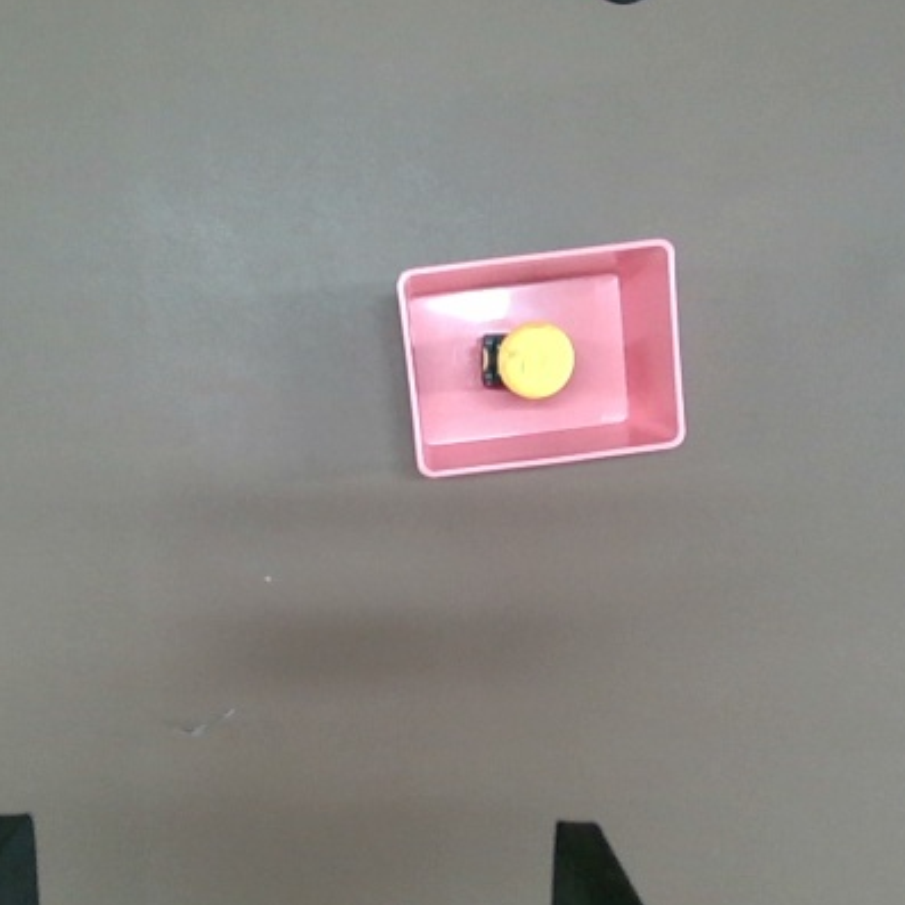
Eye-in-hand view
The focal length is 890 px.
Operator: Moving forward 20 cm along where it's aimed, does the hand stay short of the pink box located at (612, 292)?
Robot: yep
Operator: Left or right: which way must the jaws travel to line up with the pink box located at (612, 292)?
Robot: right
Operator: How far does the hand have to reach forward to get level with the yellow button located at (534, 354)?
Robot: 30.2 cm
Operator: Left or right: where is the yellow button located at (534, 354) relative to the jaws?
Robot: right
